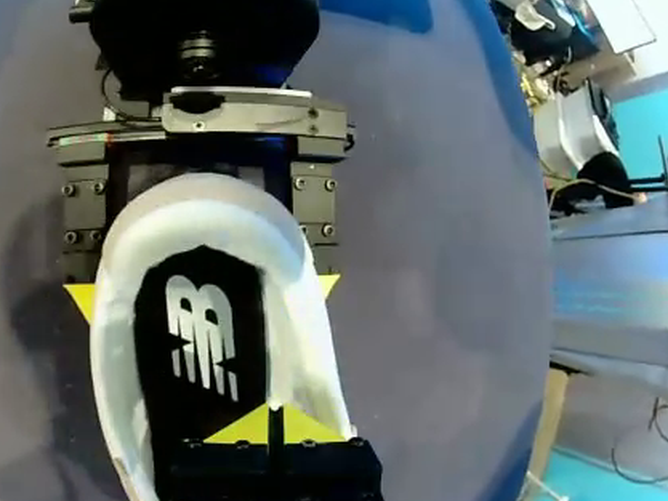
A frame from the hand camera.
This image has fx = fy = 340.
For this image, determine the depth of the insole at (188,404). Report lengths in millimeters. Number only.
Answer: 131
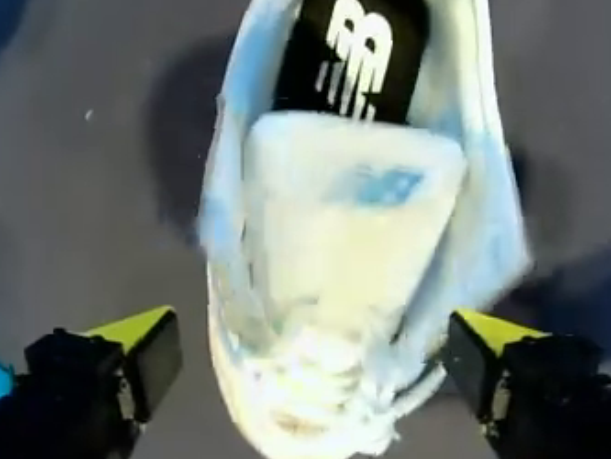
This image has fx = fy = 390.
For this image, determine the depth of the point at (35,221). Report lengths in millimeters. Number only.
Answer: 221
